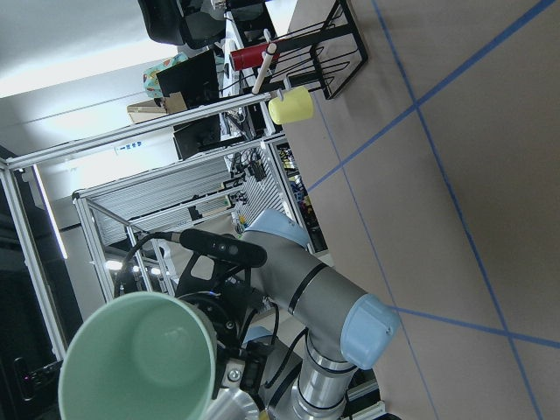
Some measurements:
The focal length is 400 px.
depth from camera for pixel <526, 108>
18.6 inches

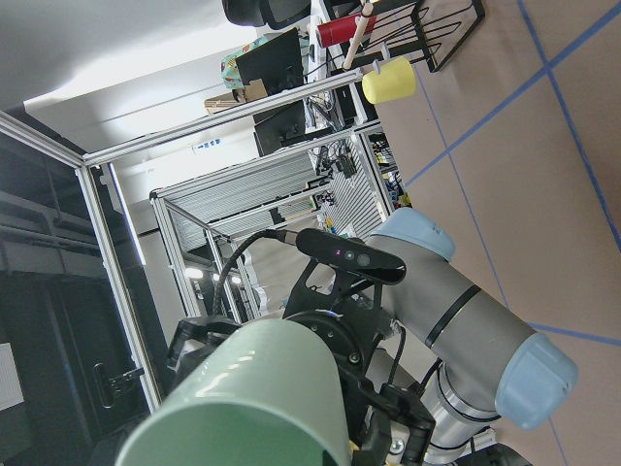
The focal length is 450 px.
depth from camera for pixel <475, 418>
18.4 inches

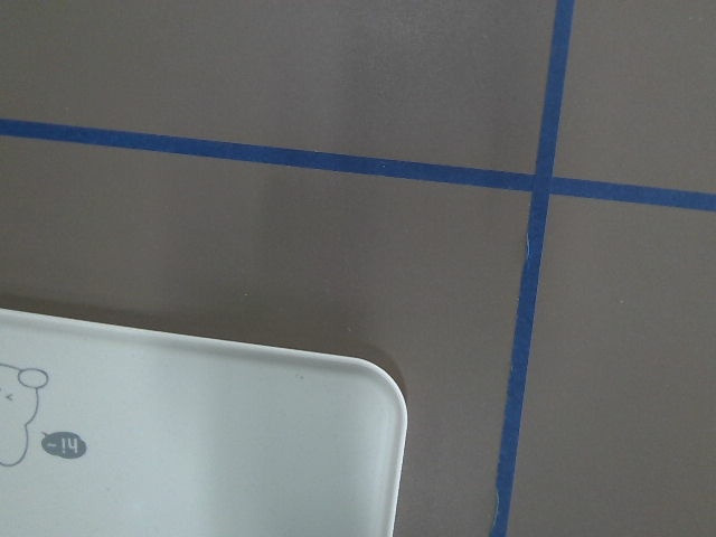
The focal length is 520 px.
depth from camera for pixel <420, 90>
11.9 inches

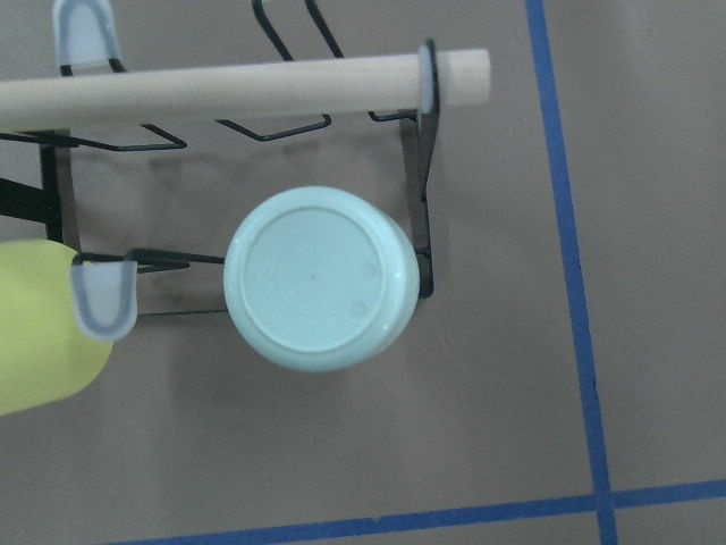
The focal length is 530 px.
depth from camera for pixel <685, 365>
12.0 inches

